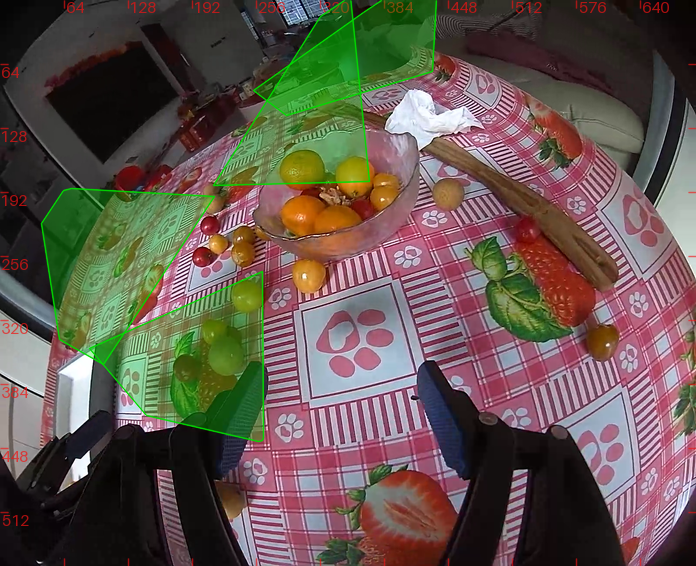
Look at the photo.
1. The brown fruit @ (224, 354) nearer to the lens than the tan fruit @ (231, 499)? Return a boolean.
false
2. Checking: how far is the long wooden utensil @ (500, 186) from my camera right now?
Around 17.1 cm.
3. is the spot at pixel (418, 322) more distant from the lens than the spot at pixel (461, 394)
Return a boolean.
true
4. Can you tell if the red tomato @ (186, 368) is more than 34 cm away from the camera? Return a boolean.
false
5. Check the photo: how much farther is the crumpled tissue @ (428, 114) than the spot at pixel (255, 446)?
That's about 5.4 cm.
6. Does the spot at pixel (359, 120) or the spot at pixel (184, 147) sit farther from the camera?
The spot at pixel (184, 147), it's more distant.
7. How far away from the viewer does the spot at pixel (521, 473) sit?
Depth: 9.4 cm.
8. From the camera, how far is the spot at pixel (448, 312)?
Around 15.1 cm.
